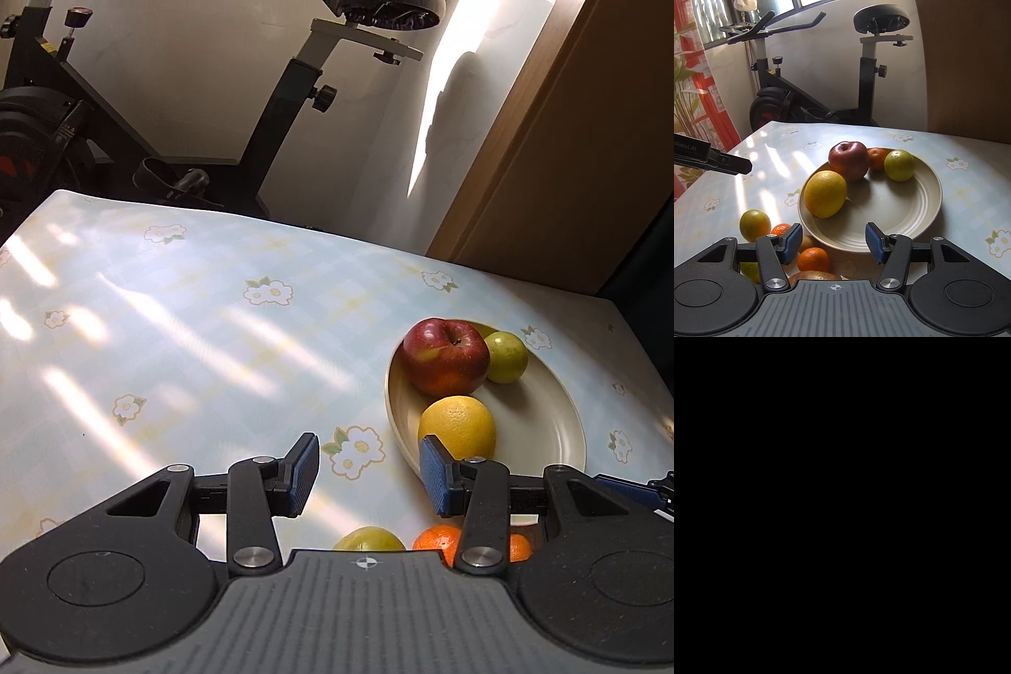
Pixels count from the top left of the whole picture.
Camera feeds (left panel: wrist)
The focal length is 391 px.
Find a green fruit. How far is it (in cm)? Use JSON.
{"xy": [506, 358], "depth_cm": 33.0}
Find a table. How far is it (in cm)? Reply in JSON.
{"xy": [168, 337], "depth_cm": 27.3}
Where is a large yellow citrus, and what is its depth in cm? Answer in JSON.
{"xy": [457, 425], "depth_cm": 23.3}
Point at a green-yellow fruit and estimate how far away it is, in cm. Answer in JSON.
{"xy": [370, 540], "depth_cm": 19.4}
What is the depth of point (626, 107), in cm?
33.2
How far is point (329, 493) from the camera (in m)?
0.241
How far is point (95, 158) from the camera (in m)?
0.586
